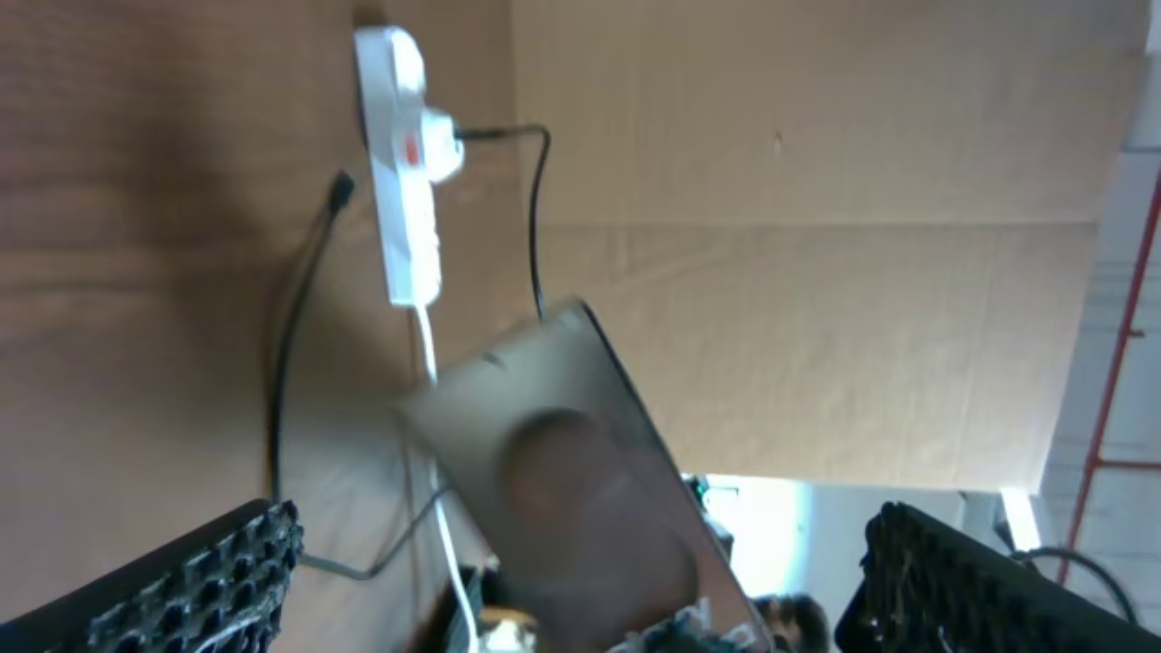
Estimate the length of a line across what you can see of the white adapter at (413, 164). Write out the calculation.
True size ≈ 7.0 cm
Opposite edges: (372, 170), (464, 157)
Size in pixels = √((464 − 372)² + (170 − 157)²) = 93 px
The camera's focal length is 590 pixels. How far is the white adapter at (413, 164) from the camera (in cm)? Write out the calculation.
Depth = focal length × true size / size in pixels = 590 × 7.0 / 93 = 44.4 cm
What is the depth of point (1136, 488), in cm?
309.3
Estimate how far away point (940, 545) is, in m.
0.078
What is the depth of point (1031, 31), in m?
0.719
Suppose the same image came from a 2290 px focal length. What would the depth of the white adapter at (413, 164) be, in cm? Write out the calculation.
Depth = focal length × true size / size in pixels = 2290 × 7.0 / 93 = 172.4 cm
